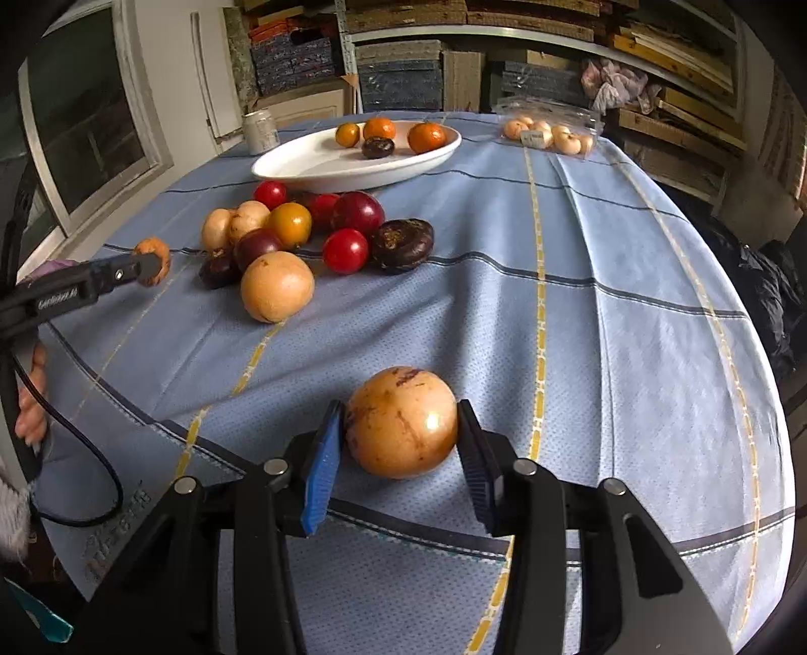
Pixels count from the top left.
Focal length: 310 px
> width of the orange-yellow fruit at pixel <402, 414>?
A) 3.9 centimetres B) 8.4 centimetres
A)
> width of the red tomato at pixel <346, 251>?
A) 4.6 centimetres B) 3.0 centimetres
B)
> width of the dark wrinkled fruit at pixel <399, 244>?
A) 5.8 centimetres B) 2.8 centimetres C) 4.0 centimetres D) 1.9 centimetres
C)
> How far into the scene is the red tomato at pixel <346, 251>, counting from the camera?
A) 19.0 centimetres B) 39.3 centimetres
A)
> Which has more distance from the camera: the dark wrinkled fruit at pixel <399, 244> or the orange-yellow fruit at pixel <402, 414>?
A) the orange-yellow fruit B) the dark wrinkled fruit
B)
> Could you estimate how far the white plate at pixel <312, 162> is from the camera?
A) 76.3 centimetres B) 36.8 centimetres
B)
